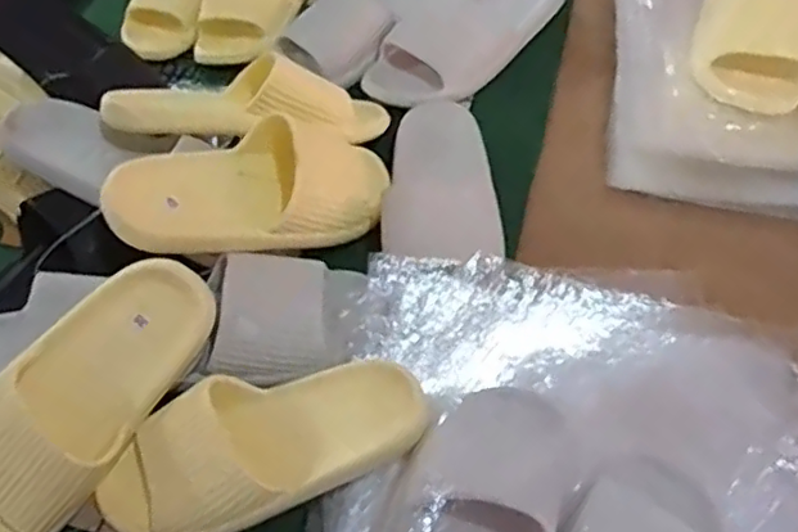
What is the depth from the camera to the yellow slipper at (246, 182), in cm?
62.8
